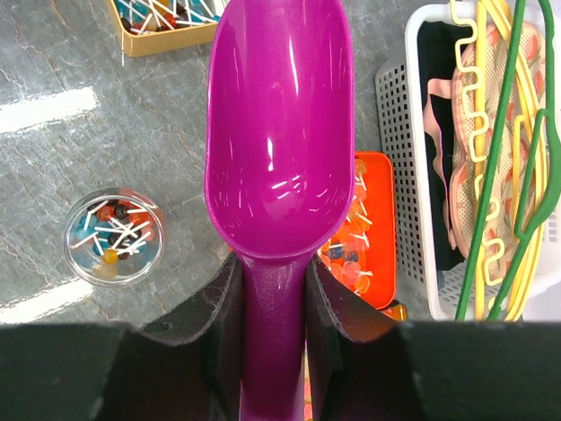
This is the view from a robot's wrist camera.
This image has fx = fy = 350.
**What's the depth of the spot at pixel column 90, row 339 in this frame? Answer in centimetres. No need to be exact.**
around 3 cm

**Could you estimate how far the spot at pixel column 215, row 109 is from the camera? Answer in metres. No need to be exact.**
around 0.14 m

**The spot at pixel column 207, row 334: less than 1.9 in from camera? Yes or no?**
no

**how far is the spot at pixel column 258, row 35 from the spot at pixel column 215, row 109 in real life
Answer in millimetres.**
around 37 mm

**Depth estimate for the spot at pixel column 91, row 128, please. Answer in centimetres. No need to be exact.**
around 33 cm

